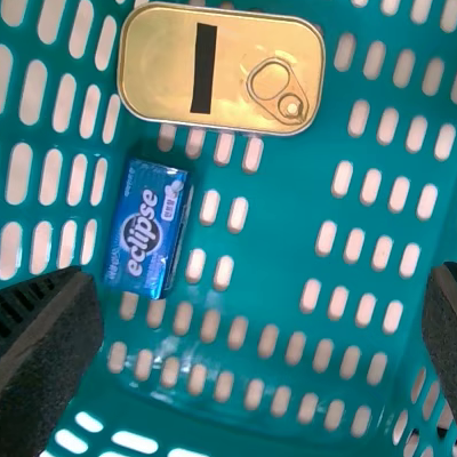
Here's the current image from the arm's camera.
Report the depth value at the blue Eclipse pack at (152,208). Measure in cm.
25.2 centimetres
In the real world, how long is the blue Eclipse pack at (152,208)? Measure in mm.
74 millimetres
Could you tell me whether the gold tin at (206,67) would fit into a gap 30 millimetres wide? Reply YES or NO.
NO
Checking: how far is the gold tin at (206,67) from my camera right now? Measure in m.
0.218 metres
